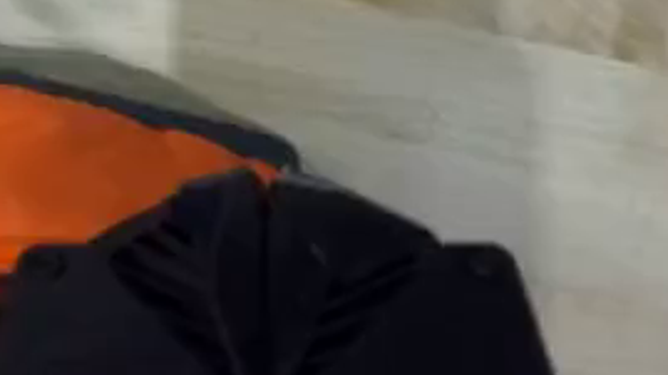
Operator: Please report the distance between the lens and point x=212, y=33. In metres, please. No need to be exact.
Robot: about 0.31m
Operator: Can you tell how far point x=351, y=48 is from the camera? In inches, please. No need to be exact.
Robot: about 12in
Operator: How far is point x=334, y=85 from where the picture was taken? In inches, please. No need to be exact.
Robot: about 13in
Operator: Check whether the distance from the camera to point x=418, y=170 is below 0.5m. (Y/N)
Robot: Y
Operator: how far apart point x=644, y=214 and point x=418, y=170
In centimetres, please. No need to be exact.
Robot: about 9cm
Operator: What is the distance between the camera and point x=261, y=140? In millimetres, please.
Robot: about 321mm
